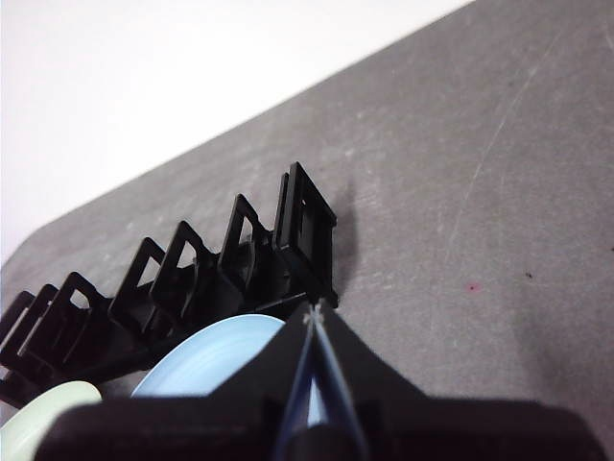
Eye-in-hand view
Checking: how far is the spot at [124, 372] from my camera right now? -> 17.3 in
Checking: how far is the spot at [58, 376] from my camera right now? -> 17.7 in
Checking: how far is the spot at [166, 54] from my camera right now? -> 29.3 in
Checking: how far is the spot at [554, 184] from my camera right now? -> 13.1 in
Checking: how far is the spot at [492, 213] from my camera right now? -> 13.6 in
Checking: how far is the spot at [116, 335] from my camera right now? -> 19.0 in
